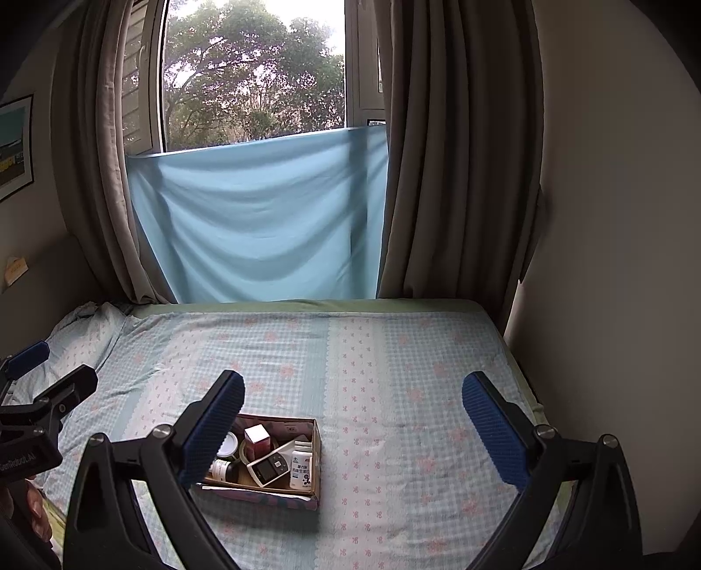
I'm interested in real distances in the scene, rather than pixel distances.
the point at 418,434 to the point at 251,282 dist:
0.98 m
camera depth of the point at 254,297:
1.24 m
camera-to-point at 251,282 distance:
1.20 m
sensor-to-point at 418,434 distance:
0.57 m
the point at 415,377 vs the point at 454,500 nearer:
the point at 454,500
